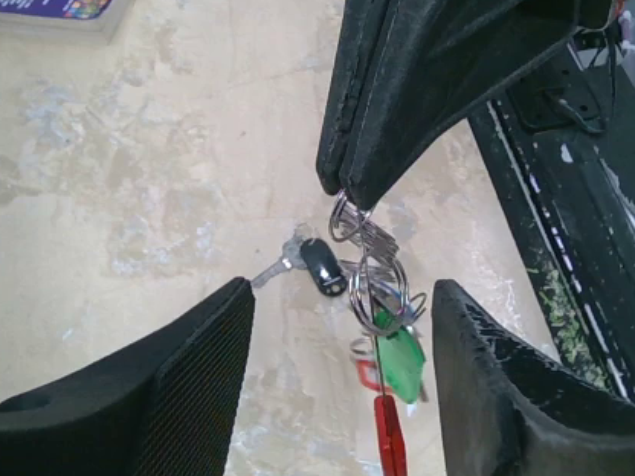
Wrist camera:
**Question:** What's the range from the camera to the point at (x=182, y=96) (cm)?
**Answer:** 51.1 centimetres

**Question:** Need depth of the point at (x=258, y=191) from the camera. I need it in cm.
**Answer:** 46.7 centimetres

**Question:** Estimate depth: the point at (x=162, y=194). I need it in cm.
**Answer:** 46.9 centimetres

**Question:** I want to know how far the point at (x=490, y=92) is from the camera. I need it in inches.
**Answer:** 5.9 inches

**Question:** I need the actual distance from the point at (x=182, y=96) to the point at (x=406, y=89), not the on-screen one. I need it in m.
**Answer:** 0.417 metres

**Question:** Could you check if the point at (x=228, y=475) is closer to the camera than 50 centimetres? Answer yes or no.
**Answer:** yes

